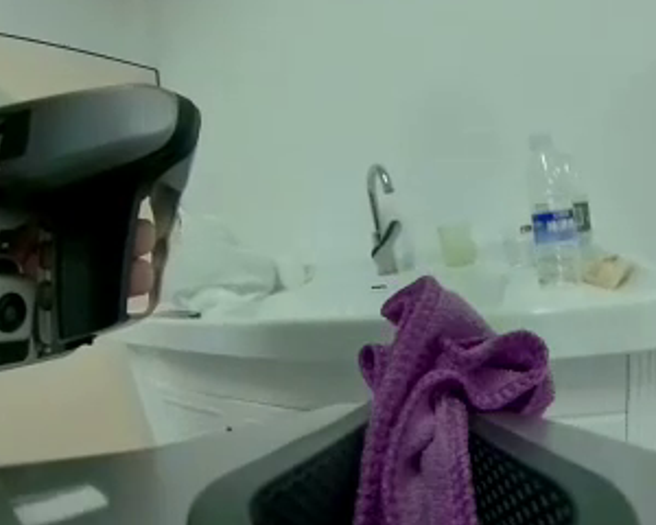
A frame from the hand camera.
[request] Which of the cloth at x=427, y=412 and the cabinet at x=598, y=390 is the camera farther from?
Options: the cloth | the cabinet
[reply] the cabinet
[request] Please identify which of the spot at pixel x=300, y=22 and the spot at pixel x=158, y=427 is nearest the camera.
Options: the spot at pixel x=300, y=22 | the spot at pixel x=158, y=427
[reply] the spot at pixel x=158, y=427
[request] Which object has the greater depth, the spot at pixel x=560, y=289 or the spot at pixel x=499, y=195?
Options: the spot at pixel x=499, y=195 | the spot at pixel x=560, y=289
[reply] the spot at pixel x=499, y=195
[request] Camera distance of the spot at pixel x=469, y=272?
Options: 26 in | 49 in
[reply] 26 in
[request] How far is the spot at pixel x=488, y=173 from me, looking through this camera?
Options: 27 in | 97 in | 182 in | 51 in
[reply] 27 in
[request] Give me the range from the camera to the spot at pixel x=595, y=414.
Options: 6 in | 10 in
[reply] 10 in
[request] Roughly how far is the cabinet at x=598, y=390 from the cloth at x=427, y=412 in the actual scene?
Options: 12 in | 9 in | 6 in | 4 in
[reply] 12 in
